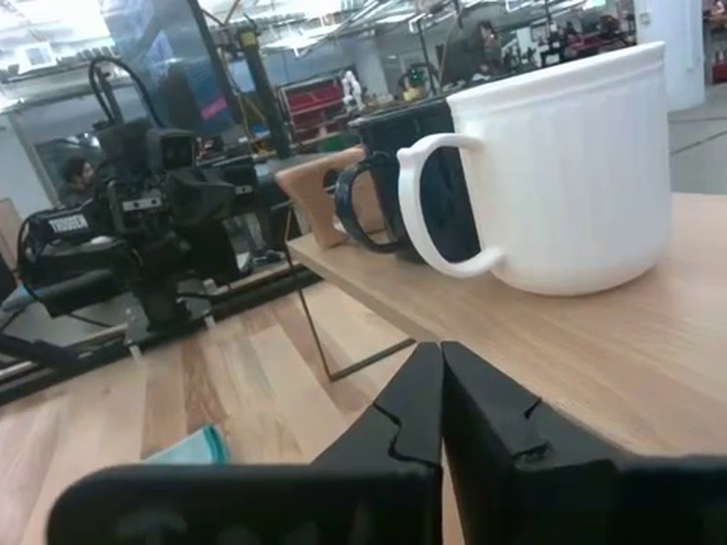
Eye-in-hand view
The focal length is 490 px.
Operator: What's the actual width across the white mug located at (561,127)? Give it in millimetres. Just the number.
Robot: 104
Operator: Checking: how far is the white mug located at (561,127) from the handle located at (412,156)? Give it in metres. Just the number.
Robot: 0.053
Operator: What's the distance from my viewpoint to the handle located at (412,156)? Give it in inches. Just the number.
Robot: 7.1
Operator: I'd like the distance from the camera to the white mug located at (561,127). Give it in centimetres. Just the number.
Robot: 17.1
